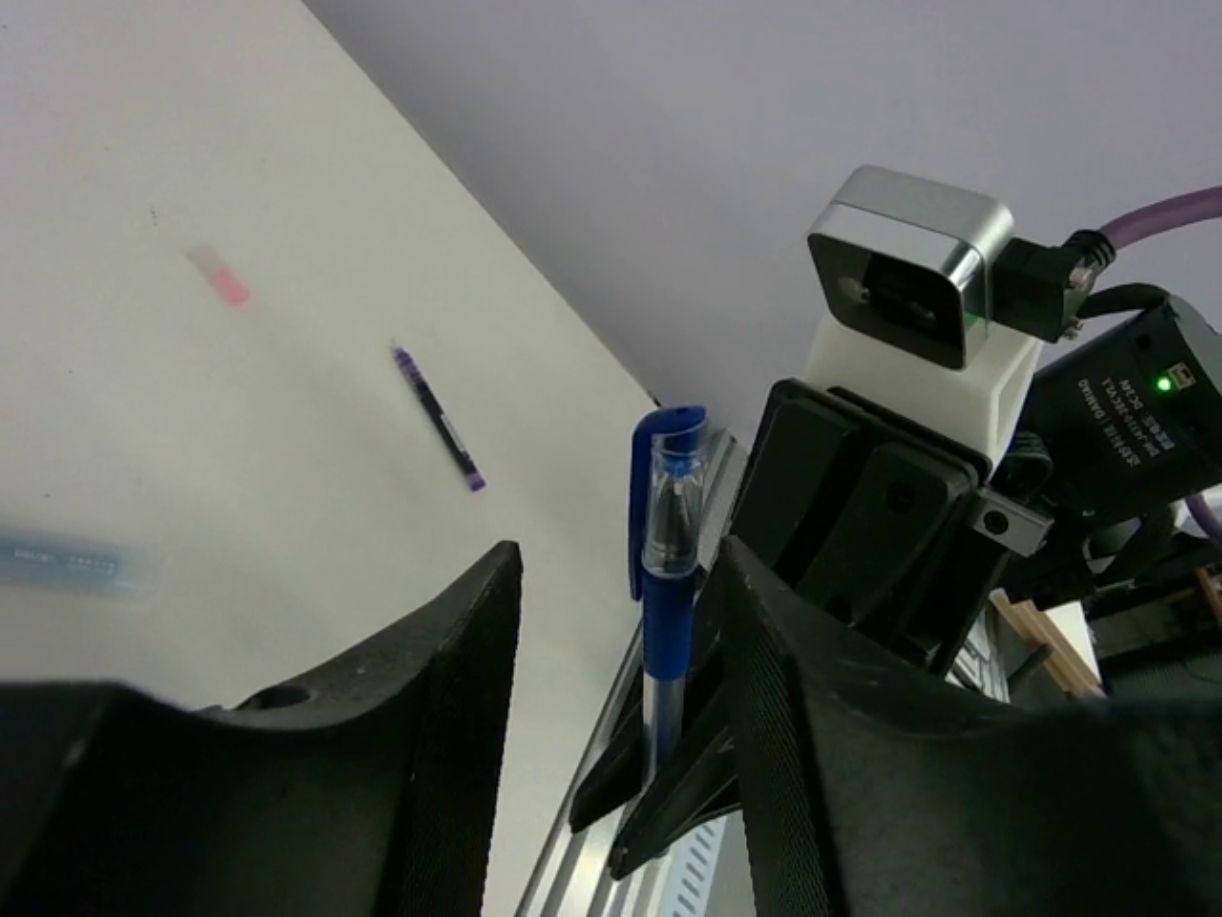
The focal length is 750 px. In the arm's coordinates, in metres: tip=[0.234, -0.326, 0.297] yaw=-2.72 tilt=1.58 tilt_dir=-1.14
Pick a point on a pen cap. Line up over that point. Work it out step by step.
Pen cap: pixel (665, 501)
Where the gripper would land: (613, 555)
Gap right in the image ≈ -0.006 m (as if seen from straight overhead; perspective puts the point's pixel right of the landing spot)
Gap up in the image ≈ -0.002 m
Image right, in the arm's axes = (cos(yaw), sin(yaw)) = (cos(-2.72), sin(-2.72)) = (-0.912, -0.409)
Image up, in the arm's axes = (-sin(yaw), cos(yaw)) = (0.409, -0.912)
Move = gap right × image right + gap up × image up = -0.006 × (-0.912, -0.409) + (-0.002) × (0.409, -0.912) = (0.005, 0.004) m
Goal = tip + move = (0.234, -0.326) + (0.005, 0.004) = (0.239, -0.322) m
Length of the move = √(0.005² + 0.004²) = 0.006 m
Lined up already (within 0.02 m)? 0.006 < 0.02, so yes
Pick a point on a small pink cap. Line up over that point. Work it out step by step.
Small pink cap: pixel (222, 277)
Where the gripper would land: (613, 555)
Gap right in the image ≈ -0.082 m
Gap up in the image ≈ 0.299 m
Image right, in the arm's axes = (cos(yaw), sin(yaw)) = (cos(-2.72), sin(-2.72)) = (-0.912, -0.409)
Image up, in the arm's axes = (-sin(yaw), cos(yaw)) = (0.409, -0.912)
Move = gap right × image right + gap up × image up = -0.082 × (-0.912, -0.409) + 0.299 × (0.409, -0.912) = (0.197, -0.239) m
Goal = tip + move = (0.234, -0.326) + (0.197, -0.239) = (0.431, -0.565) m
Length of the move = √(0.197² + (-0.239)²) = 0.310 m
Lined up already (within 0.02 m)? 0.310 ≥ 0.02, so no
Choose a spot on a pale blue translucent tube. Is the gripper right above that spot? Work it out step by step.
Pale blue translucent tube: pixel (65, 562)
Where the gripper would land: (613, 555)
Gap right in the image ≈ -0.081 m
Gap up in the image ≈ 0.093 m
Image right, in the arm's axes = (cos(yaw), sin(yaw)) = (cos(-2.72), sin(-2.72)) = (-0.912, -0.409)
Image up, in the arm's axes = (-sin(yaw), cos(yaw)) = (0.409, -0.912)
Move = gap right × image right + gap up × image up = -0.081 × (-0.912, -0.409) + 0.093 × (0.409, -0.912) = (0.112, -0.052) m
Goal = tip + move = (0.234, -0.326) + (0.112, -0.052) = (0.346, -0.378) m
Length of the move = √(0.112² + (-0.052)²) = 0.123 m
Lined up (within 0.02 m)? 0.123 ≥ 0.02, so no
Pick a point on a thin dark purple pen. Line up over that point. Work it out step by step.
Thin dark purple pen: pixel (440, 417)
Where the gripper would land: (613, 555)
Gap right in the image ≈ 0.075 m (as if seen from straight overhead; perspective puts the point's pixel left of the landing spot)
Gap up in the image ≈ 0.280 m
Image right, in the arm's axes = (cos(yaw), sin(yaw)) = (cos(-2.72), sin(-2.72)) = (-0.912, -0.409)
Image up, in the arm's axes = (-sin(yaw), cos(yaw)) = (0.409, -0.912)
Move = gap right × image right + gap up × image up = 0.075 × (-0.912, -0.409) + 0.280 × (0.409, -0.912) = (0.046, -0.286) m
Goal = tip + move = (0.234, -0.326) + (0.046, -0.286) = (0.280, -0.612) m
Length of the move = √(0.046² + (-0.286)²) = 0.290 m
Lined up already (within 0.02 m)? 0.290 ≥ 0.02, so no
